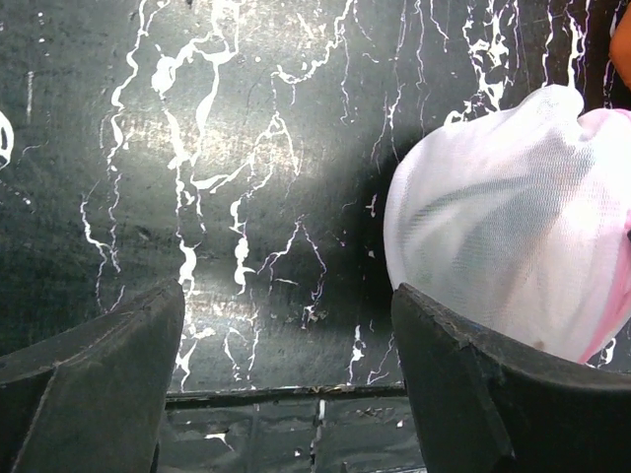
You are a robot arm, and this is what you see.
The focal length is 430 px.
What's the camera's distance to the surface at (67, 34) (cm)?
roughly 21.1 centimeters
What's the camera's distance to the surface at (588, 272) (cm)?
roughly 20.0 centimeters
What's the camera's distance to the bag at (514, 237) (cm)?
roughly 21.2 centimeters
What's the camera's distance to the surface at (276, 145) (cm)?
roughly 27.0 centimeters
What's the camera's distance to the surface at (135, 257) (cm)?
roughly 23.6 centimeters
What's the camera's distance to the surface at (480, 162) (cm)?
roughly 23.2 centimeters
